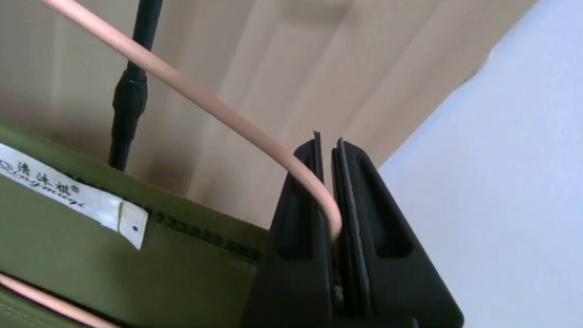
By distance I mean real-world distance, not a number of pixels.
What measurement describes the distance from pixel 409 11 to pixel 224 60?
0.42m

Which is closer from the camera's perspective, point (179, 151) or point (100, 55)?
point (100, 55)

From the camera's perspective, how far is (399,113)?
979 mm

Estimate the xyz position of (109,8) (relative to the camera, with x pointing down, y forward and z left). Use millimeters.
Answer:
(-268, 598, 314)

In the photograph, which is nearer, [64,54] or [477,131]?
[64,54]

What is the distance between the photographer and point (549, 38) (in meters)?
0.77

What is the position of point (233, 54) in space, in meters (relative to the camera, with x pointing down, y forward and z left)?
(-0.241, 0.757, 0.126)

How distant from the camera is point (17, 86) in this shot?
0.66 m

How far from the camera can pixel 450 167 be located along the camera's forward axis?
98.5 cm

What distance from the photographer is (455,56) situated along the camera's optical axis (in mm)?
855

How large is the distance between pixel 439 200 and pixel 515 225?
0.21 metres

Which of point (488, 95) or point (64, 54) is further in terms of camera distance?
point (488, 95)

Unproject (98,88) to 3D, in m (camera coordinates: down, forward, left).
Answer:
(-0.152, 0.700, 0.390)

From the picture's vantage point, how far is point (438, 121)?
3.204 ft

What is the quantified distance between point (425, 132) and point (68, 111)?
0.92 meters

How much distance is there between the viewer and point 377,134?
1.04 meters

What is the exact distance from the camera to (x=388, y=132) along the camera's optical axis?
3.423ft

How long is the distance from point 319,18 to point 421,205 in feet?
2.18

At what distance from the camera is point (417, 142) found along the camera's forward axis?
103.1 cm

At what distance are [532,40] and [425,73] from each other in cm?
24.8

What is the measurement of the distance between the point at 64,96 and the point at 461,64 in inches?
36.73
